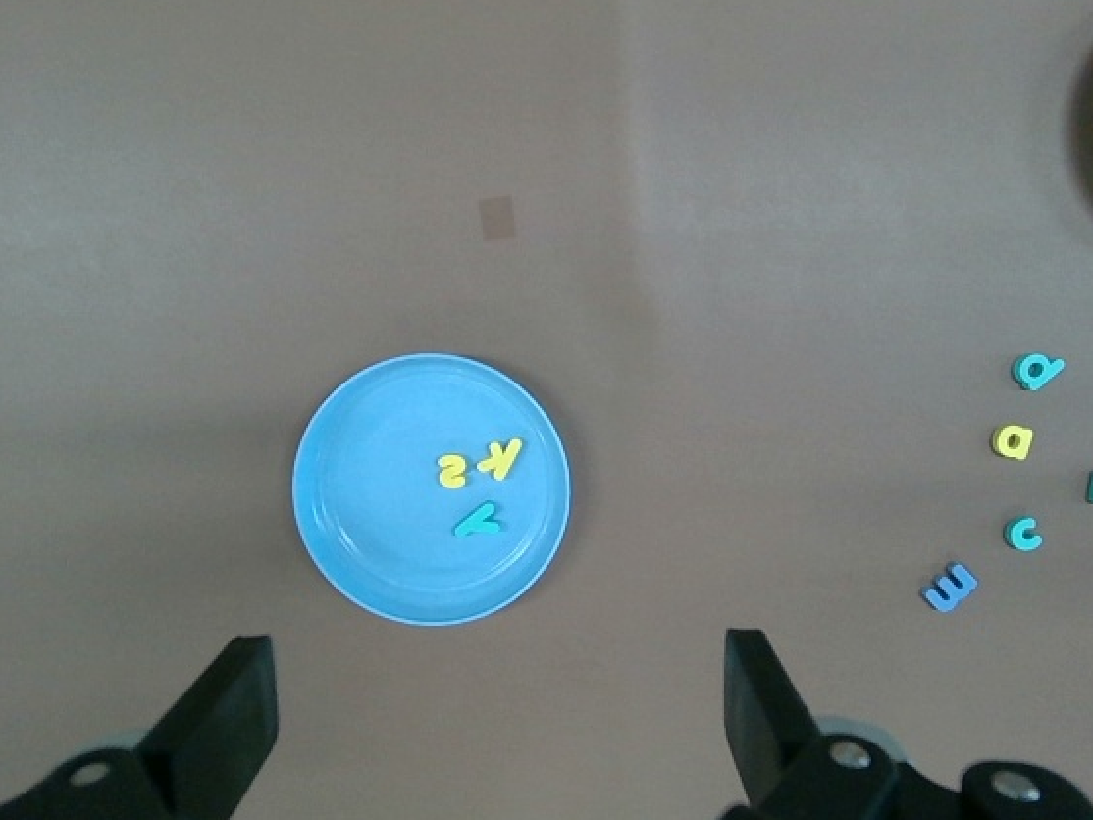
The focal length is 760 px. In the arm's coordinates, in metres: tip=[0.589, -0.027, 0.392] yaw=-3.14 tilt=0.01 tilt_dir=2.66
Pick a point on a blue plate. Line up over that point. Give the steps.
Blue plate: pixel (413, 526)
Spot straight below the gripper: (533, 398)
Offset right in the picture ≈ -0.091 m
Offset up in the picture ≈ -0.097 m
Picture right, in the arm's axes = (cos(yaw), sin(yaw)) = (cos(-3.14), sin(-3.14)) = (-1.000, -0.002)
Picture up, in the arm's axes = (-sin(yaw), cos(yaw)) = (0.002, -1.000)
Move = offset right × picture right + offset up × picture up = -0.091 × (-1.000, -0.002) + (-0.097) × (0.002, -1.000) = (0.091, 0.097) m
Target = tip + move = (0.589, -0.027) + (0.091, 0.097) = (0.680, 0.070) m
Distance to move = √(0.091² + 0.097²) = 0.133 m
Lined up before the move (within 0.02 m)? 0.133 ≥ 0.02, so no
